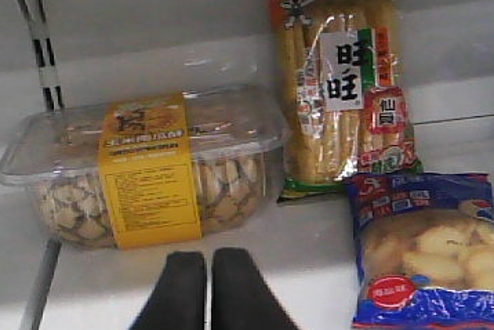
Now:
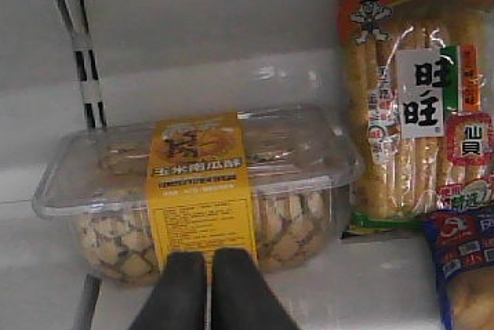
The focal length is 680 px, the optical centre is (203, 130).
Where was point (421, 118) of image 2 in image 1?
[343, 93]
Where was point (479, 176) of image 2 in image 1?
[394, 142]
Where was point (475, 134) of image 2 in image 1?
[389, 106]
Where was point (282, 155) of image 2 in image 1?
[221, 127]
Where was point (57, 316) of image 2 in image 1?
[20, 276]
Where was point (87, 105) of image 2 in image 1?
[46, 89]
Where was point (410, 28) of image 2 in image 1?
[331, 14]
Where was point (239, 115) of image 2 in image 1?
[184, 95]
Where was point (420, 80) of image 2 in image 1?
[341, 60]
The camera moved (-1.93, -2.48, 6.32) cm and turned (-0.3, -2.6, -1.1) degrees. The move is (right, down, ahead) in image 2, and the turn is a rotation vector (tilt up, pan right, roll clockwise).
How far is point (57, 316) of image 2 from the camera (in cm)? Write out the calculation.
In image 1: (20, 276)
Lens distortion: small
Without the rotation = (20, 276) rotated by (0.3, 2.6, 1.1) degrees = (50, 267)
Disparity in y = 267 − 316 = -49 px
Pixels from centre = 267 − 130 = 137 px
Depth = (focal length × move down − pixels from centre × move ahead) ÷ disparity = (680 × (-2.48) − 137 × 6.32) ÷ (-49) = (-1686.4 − 865.84) ÷ (-49) = -2552.24 ÷ (-49) = 52.1 cm
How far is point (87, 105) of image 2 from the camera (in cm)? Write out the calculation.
In image 1: (46, 89)
Lens distortion: small
Without the rotation = (46, 89) rotated by (0.3, 2.6, 1.1) degrees = (79, 83)
Disparity in y = 83 − 105 = -22 px
Pixels from centre = 83 − 130 = -47 px
Depth = (focal length × move down − pixels from centre × move ahead) ÷ disparity = (680 × (-2.48) − (-47) × 6.32) ÷ (-22) = (-1686.4 − (-297.04)) ÷ (-22) = -1389.36 ÷ (-22) = 63.2 cm
